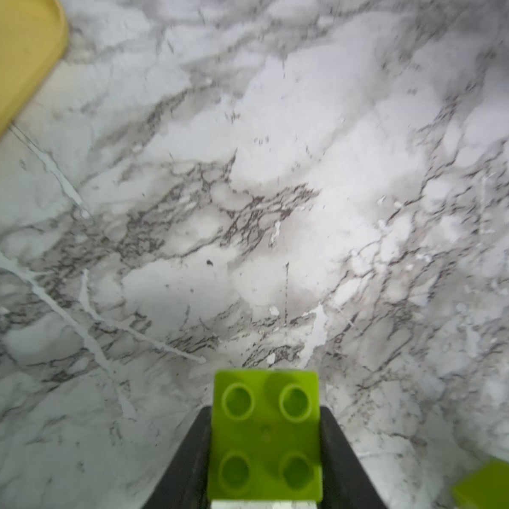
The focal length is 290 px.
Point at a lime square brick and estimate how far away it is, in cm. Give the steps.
Location: (263, 458)
Opposite edges: (211, 434), (319, 436)
Span in pixels = √((319 - 211)² + (436 - 434)²) = 108 px
Real span ≈ 3.0 cm
Depth = focal length · real span / span in pixels = 290 · 3.0 / 108 = 8.1 cm
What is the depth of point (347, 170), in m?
0.180
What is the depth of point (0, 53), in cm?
16.7
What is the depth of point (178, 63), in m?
0.183
